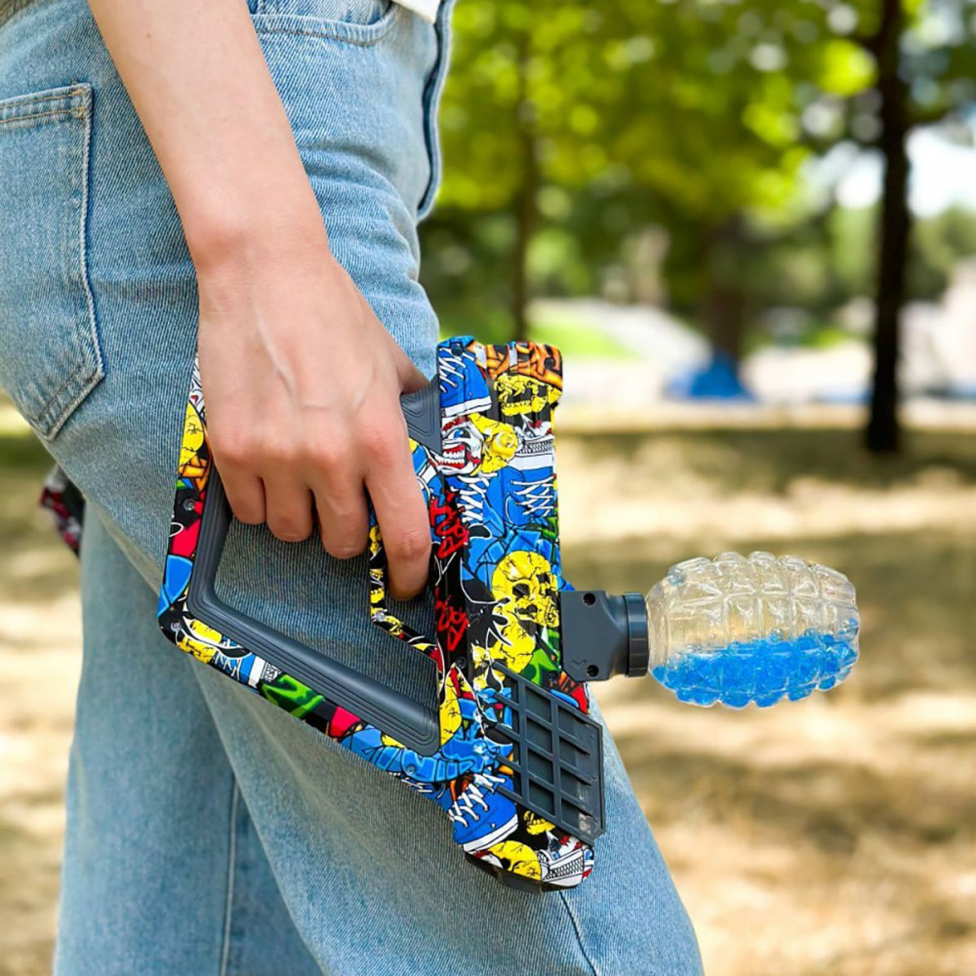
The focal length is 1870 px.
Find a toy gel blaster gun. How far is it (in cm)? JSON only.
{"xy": [506, 625], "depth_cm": 91.5}
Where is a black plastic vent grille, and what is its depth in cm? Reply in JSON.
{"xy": [555, 758], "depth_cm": 90.9}
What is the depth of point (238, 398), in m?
0.892
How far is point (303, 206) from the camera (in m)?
0.904
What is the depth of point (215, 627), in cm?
92.0
